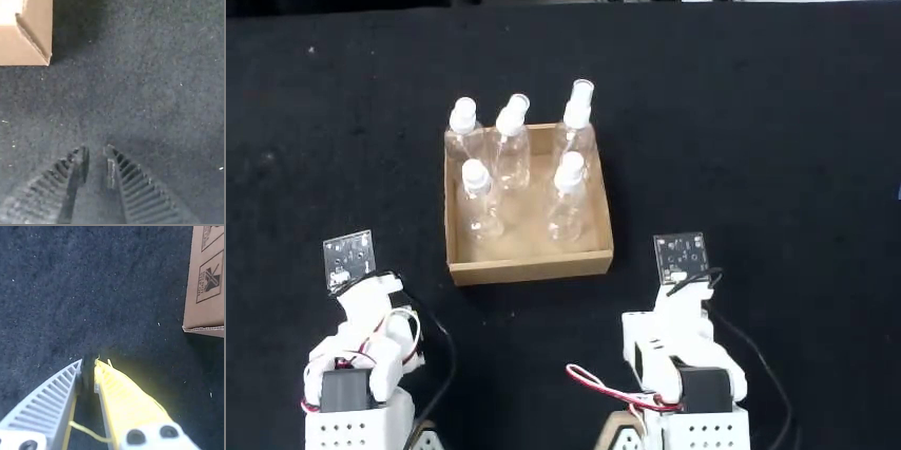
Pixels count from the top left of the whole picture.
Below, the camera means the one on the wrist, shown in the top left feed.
(1) Would pixel (97,43) be more than 370 mm from the camera in this shot?
Solution: no
(2) camera to pixel (152,17) distance pls
[millimeters] Number only.
Solution: 149
(3) Estimate how far from the lens pixel (9,136) is. [millimeters] Number only.
Solution: 144
(4) Pixel (123,175): more than 44 mm from the lens or not?
Solution: yes
(5) Find the distance between pixel (25,36) and the camera. [millimeters] Number only.
Solution: 105
(6) Could you estimate how far pixel (110,133) is from the camera in millimeters? Number only.
Solution: 144
(7) Tell me the distance between pixel (9,136) and pixel (164,169). [millimeters] Number only.
Solution: 84
(8) Need depth of pixel (164,169) from the camera. [millimeters] Number only.
Solution: 142
